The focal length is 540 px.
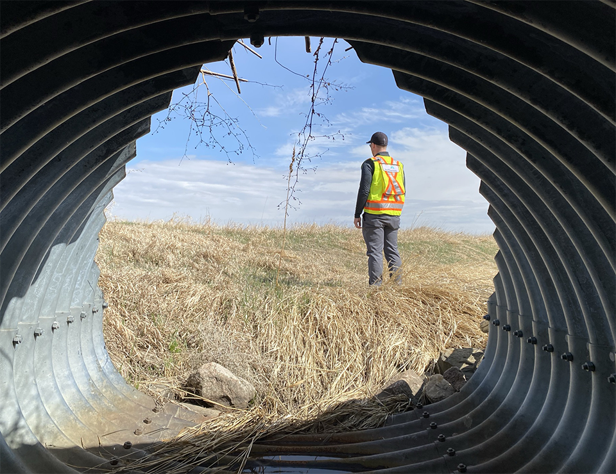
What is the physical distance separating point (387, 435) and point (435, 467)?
2.75 ft

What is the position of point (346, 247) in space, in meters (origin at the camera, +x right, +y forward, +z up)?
(0.86, 11.95, -0.23)

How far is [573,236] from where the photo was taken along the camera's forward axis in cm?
273

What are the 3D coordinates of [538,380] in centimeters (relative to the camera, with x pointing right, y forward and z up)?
(148, 348, -93)

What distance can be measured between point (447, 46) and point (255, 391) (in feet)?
12.9

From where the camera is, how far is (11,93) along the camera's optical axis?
7.48 feet

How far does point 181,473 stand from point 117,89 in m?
2.57

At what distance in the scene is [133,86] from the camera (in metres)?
2.86

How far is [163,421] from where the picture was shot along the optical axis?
4719mm

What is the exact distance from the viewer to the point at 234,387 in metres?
5.18

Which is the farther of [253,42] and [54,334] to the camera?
[54,334]

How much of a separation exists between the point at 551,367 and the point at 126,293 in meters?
5.02

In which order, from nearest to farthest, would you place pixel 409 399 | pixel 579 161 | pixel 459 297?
pixel 579 161 < pixel 409 399 < pixel 459 297

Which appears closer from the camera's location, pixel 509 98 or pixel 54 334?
pixel 509 98

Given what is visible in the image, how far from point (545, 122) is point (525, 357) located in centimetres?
191

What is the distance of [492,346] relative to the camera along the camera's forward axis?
461 cm

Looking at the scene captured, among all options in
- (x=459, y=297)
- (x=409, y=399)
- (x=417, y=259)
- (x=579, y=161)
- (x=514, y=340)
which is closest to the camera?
(x=579, y=161)

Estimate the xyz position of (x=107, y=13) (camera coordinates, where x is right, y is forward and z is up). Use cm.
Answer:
(-80, 216, 90)

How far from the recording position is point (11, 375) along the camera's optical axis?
3396mm

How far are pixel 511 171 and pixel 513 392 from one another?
5.14 ft

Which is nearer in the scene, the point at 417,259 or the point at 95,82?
the point at 95,82

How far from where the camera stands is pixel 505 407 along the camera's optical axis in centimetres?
376

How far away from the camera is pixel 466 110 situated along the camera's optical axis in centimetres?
289
